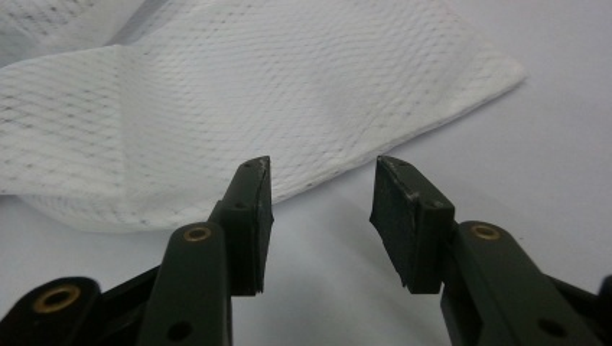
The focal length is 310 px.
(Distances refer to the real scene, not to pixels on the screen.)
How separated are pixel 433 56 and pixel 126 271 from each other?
7.20 inches

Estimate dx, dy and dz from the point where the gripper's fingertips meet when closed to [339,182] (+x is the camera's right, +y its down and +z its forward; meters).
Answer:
(0.007, -0.004, 0.032)

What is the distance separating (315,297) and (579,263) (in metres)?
0.099

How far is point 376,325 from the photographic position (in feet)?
0.382

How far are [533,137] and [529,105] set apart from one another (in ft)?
0.057

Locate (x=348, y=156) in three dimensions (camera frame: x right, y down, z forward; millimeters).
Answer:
(20, -8, 145)

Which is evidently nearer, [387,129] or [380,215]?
[380,215]

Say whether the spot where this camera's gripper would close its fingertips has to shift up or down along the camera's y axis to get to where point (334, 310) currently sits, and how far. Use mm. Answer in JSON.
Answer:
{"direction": "down", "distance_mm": 45}

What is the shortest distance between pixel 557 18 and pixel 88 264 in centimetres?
26.8

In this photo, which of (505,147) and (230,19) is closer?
(505,147)

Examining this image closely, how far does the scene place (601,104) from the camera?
5.49 inches

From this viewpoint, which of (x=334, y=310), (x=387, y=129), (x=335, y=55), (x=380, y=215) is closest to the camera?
(x=380, y=215)

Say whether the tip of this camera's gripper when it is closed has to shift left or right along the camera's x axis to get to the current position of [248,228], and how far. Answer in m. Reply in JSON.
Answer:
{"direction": "left", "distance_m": 0.022}

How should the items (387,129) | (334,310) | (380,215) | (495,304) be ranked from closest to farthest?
(495,304), (380,215), (334,310), (387,129)

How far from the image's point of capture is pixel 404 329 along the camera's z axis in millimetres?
115

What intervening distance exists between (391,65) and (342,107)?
0.036 m

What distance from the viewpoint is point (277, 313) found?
12.4cm

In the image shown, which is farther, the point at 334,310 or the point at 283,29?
the point at 283,29

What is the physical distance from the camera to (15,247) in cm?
16.0

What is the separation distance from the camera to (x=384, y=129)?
0.484 feet

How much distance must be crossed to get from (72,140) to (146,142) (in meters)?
0.034

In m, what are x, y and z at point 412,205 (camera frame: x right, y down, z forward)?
(0.026, 0.008, 0.077)

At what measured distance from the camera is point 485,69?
152 millimetres

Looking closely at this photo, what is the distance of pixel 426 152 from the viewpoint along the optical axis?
0.472 feet

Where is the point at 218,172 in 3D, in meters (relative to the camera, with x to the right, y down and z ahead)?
(-0.042, -0.001, 0.153)

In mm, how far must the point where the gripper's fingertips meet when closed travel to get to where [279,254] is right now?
40

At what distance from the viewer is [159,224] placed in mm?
140
